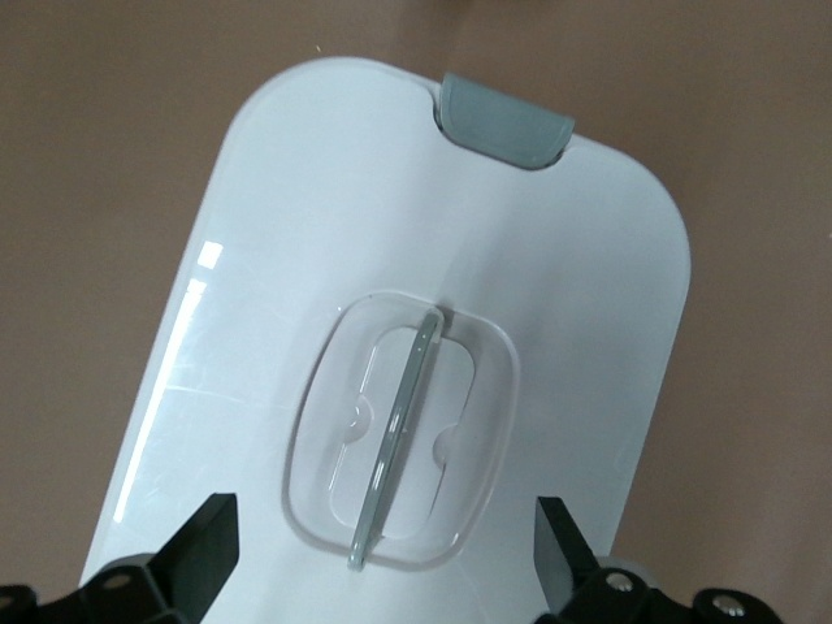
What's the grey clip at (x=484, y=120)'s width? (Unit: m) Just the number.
0.031
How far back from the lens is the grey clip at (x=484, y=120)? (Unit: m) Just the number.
0.245
